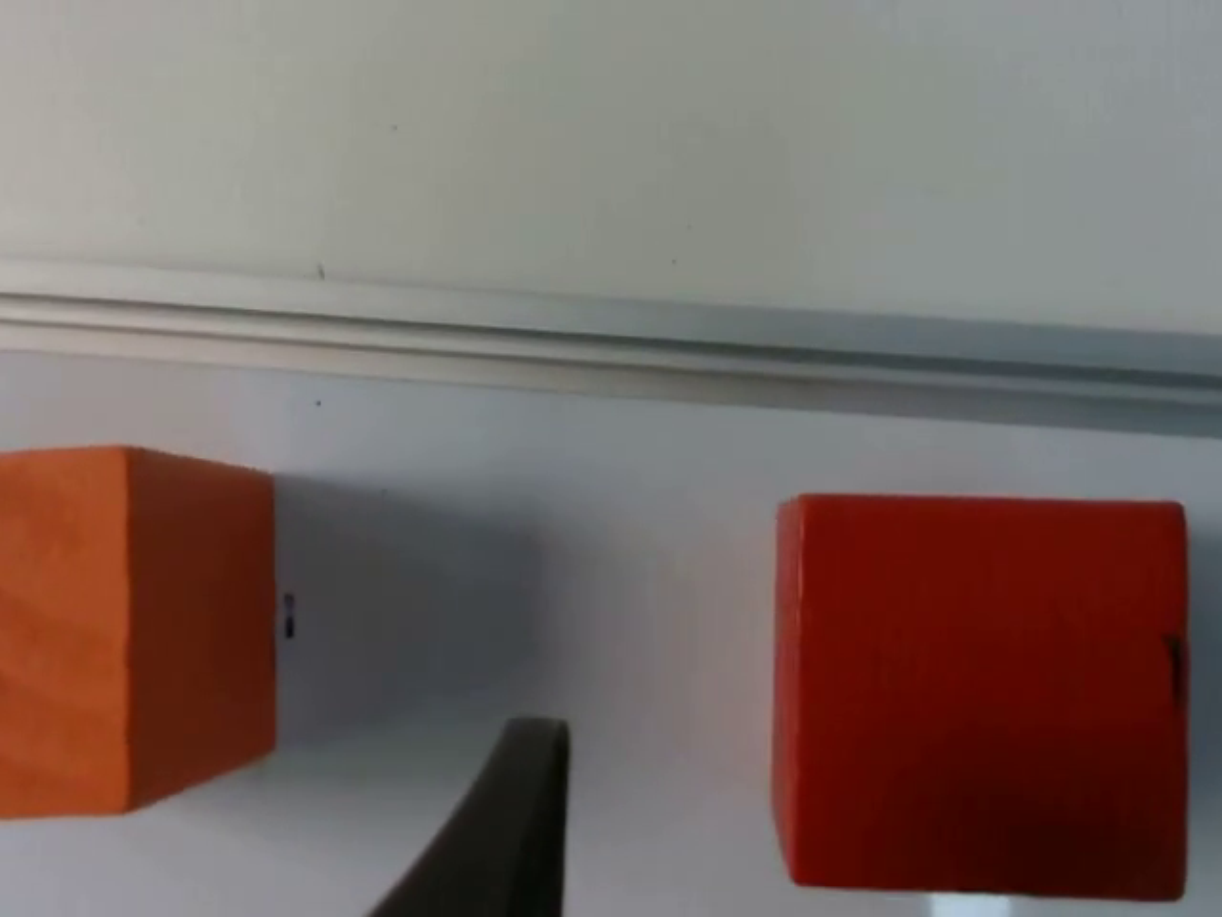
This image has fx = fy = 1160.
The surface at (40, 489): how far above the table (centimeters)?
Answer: 5
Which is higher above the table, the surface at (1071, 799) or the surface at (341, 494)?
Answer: surface at (1071, 799)
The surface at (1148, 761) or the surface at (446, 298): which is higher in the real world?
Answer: surface at (1148, 761)
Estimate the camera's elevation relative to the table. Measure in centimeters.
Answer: 20
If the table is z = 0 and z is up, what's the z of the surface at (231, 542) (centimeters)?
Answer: 2
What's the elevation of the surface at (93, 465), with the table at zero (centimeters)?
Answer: 5
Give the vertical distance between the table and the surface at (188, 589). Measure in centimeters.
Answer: 3
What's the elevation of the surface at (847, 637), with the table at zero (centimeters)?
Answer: 5
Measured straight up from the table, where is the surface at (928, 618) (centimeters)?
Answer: 5
